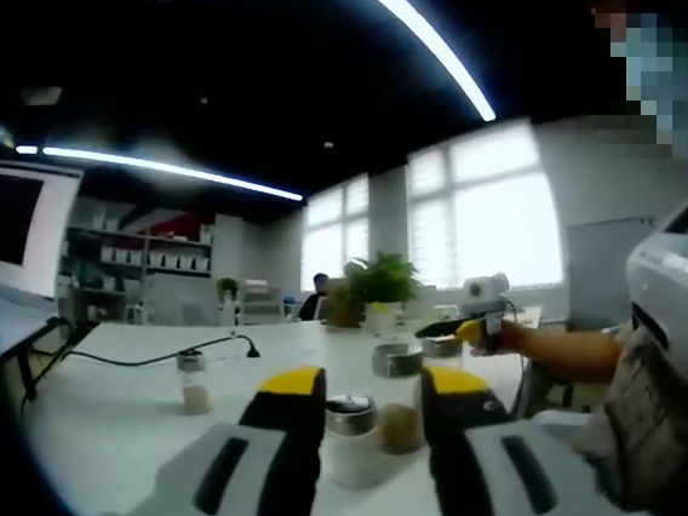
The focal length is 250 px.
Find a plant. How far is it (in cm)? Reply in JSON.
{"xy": [385, 279], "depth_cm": 115.3}
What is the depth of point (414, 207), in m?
3.089
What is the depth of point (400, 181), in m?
3.272
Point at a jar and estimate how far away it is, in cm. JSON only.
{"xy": [191, 363], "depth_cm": 25.8}
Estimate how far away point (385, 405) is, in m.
0.221
